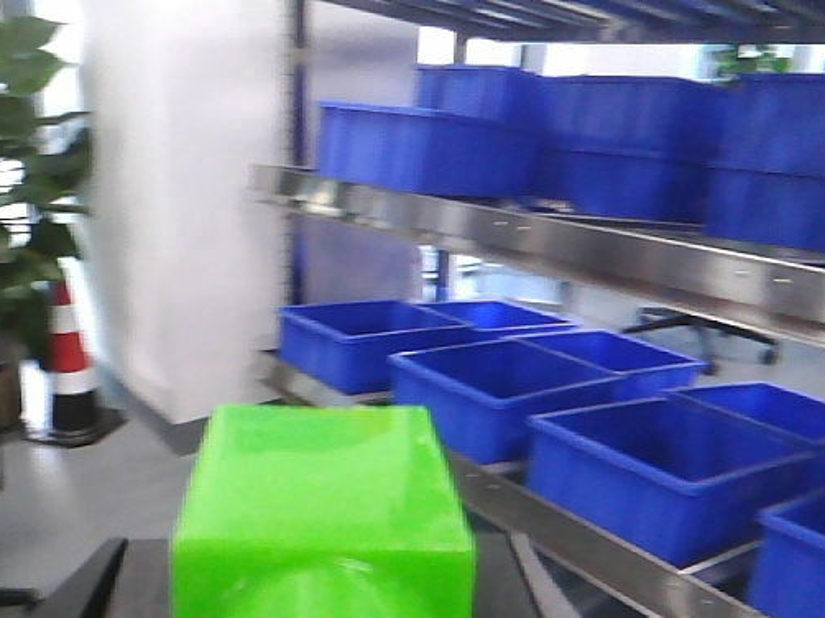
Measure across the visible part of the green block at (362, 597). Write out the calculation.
Actual size ≈ 3.1 cm
Endpoints: (171, 597), (472, 597)
Apparent size = 472 - 171 = 301 px
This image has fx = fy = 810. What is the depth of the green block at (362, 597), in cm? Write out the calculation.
Distance from the camera = focal length × actual size / apparent size = 810 × 3.1 / 301 = 8.3 cm
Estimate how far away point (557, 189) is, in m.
1.959
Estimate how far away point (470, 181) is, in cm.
178.3
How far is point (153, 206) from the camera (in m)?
2.209
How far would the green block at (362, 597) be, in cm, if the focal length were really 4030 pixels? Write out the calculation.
Distance from the camera = focal length × actual size / apparent size = 4030 × 3.1 / 301 = 41.5 cm
